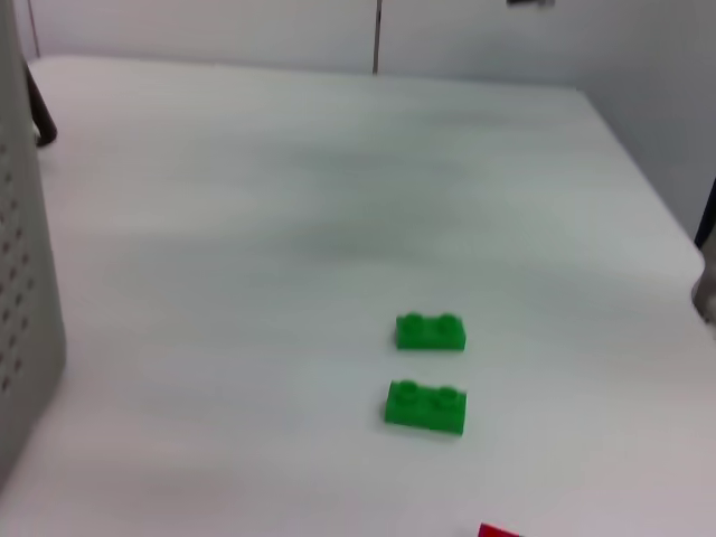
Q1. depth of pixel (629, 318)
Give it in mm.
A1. Around 348 millimeters.

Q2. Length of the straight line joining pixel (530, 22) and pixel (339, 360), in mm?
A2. Around 544 millimeters.

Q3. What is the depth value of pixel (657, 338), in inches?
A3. Around 13.1 inches.

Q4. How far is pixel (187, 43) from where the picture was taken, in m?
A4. Around 0.765 meters.

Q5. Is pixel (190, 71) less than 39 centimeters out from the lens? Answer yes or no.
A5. No.

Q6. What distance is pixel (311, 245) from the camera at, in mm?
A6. Around 403 millimeters.

